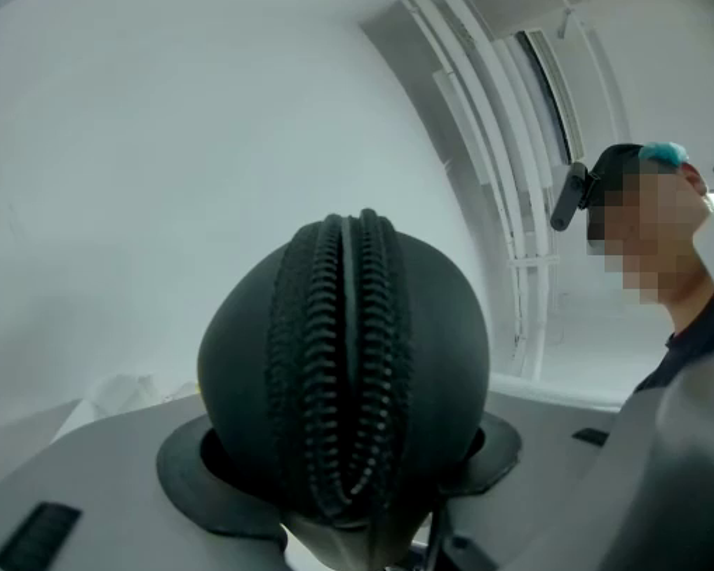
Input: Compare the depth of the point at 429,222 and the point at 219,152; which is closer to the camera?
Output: the point at 219,152
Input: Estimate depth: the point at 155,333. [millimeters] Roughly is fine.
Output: 352 mm
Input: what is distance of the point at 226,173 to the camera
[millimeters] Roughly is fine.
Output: 451 mm
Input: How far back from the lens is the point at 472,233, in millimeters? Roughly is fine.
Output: 1654 mm
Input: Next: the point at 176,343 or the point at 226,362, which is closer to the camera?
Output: the point at 226,362
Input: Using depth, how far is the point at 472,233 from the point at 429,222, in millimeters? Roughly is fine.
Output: 744 mm
